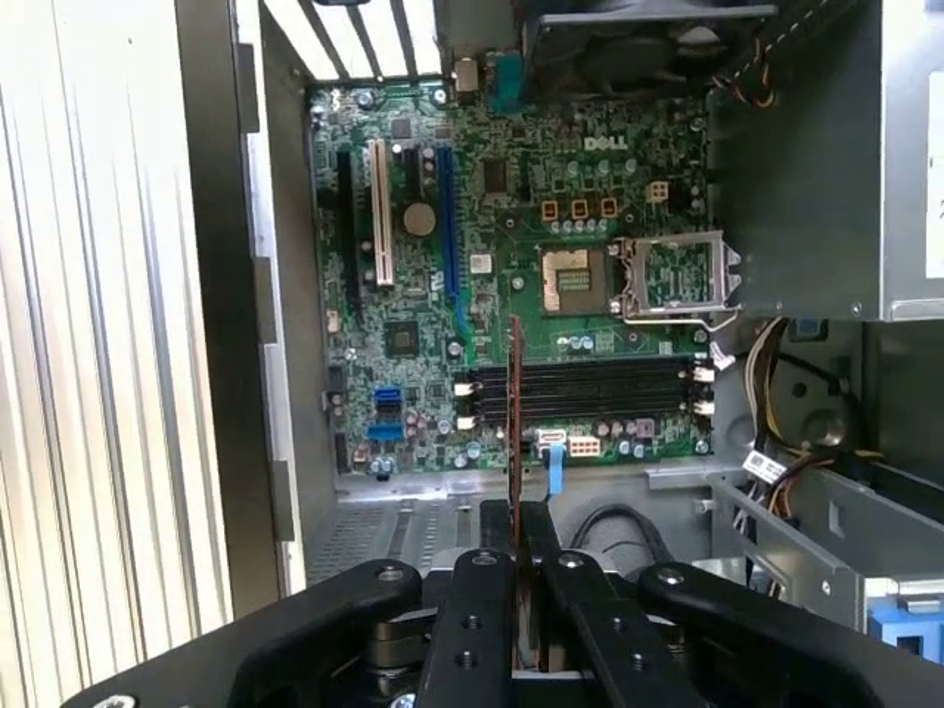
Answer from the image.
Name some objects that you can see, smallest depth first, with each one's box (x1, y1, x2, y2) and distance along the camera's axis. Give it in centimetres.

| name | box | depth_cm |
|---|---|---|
| black cooling fan | [522, 0, 777, 102] | 25.4 |
| green motherboard | [311, 66, 711, 476] | 35.7 |
| black cable | [569, 504, 674, 563] | 38.7 |
| corrugated white panel | [0, 0, 232, 708] | 39.5 |

